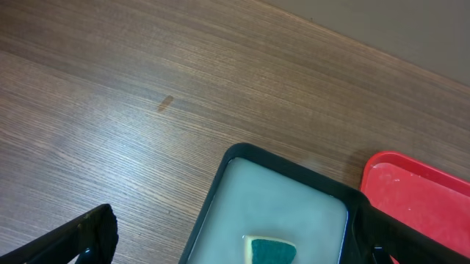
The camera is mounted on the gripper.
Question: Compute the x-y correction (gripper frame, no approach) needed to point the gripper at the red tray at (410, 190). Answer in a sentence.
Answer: The in-plane displacement from the gripper axis to the red tray at (410, 190) amounts to 249 mm right and 149 mm down.

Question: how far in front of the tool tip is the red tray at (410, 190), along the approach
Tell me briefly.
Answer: Around 195 mm to go.

